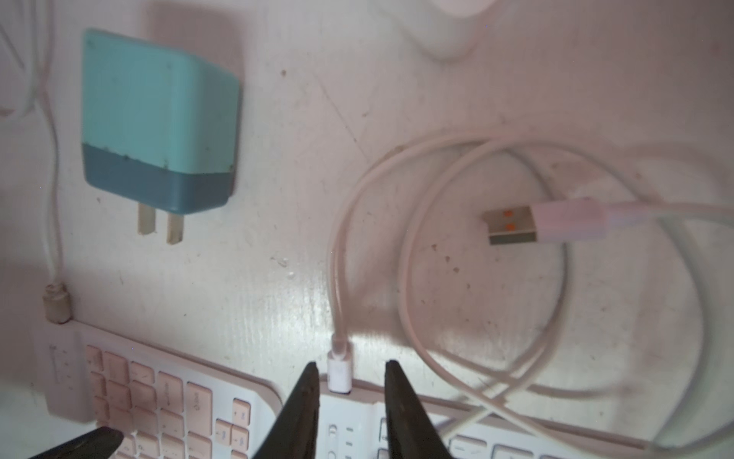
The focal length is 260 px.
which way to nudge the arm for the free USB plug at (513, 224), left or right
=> Hmm, right.
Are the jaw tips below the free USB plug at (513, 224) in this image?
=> Yes.
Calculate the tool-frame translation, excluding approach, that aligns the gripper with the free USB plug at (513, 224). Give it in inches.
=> Move the gripper 2.1 in to the right and 2.0 in up.
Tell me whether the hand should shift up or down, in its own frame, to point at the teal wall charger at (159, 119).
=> You'd move up.
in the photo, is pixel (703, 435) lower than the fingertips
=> Yes.
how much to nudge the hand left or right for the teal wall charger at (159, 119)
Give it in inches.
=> Probably 2.4 in to the left.
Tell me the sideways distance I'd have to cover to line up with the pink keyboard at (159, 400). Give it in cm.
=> Just about 10.6 cm to the left.
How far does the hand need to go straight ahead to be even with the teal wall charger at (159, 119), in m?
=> Around 0.020 m forward.
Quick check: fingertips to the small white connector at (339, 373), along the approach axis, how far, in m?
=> The small white connector at (339, 373): 0.011 m.
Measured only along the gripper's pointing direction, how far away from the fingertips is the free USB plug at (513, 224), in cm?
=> 1.6 cm in the pointing direction.
